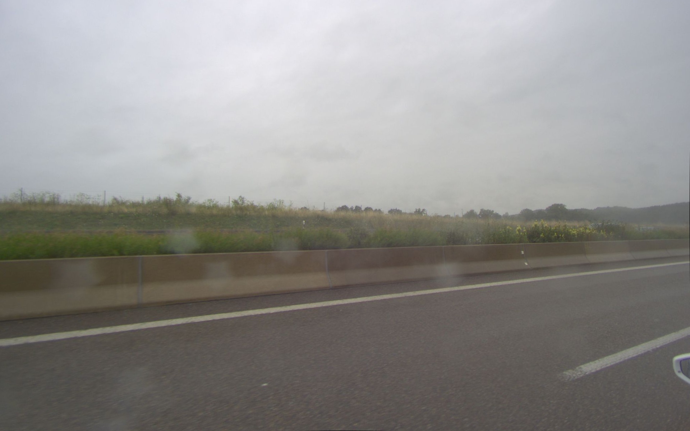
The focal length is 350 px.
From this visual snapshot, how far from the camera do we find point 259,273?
693 centimetres

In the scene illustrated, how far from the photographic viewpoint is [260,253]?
282 inches

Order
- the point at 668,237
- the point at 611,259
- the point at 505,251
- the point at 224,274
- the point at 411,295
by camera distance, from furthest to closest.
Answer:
the point at 668,237, the point at 611,259, the point at 505,251, the point at 411,295, the point at 224,274

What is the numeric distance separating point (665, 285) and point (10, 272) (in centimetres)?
1331

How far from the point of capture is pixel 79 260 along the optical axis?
599cm

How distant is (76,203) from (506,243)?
28707 millimetres

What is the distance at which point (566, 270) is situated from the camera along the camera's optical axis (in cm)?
1080

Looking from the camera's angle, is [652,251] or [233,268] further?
[652,251]

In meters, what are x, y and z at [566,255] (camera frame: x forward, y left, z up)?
(12.43, -7.68, -1.25)

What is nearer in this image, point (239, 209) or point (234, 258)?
point (234, 258)

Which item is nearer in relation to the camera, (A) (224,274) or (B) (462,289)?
(A) (224,274)

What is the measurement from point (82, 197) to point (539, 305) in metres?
32.2

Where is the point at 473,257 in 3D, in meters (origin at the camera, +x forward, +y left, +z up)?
(10.04, -3.57, -1.08)

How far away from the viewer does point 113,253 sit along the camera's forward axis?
241 inches

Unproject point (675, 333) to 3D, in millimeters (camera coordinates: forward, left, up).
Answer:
(4963, -4602, -1554)

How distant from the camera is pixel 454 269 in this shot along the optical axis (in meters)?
9.55

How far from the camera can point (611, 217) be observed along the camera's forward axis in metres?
15.9

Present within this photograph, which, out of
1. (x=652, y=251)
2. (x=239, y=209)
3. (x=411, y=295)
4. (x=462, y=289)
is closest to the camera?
(x=411, y=295)

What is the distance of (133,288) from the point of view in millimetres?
5902

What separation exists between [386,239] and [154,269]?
512 centimetres

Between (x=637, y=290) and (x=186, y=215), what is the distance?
26.9 metres

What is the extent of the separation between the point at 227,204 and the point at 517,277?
97.3 feet

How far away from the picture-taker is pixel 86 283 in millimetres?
5576
